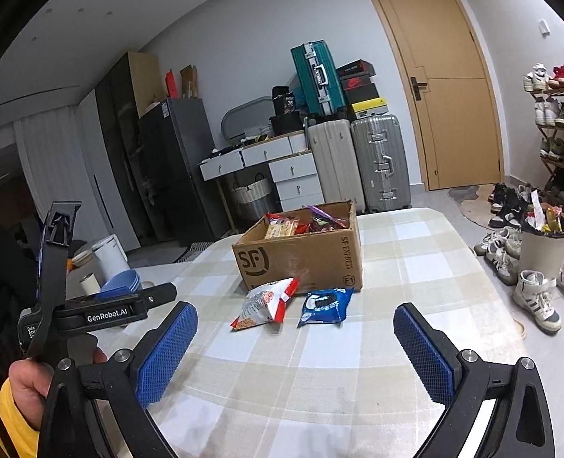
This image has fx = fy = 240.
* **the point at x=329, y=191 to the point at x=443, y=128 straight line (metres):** 1.40
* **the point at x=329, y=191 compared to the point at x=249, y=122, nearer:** point at x=329, y=191
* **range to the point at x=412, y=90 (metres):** 1.79
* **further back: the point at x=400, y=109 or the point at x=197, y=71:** point at x=197, y=71
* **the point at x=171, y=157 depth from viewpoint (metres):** 2.22
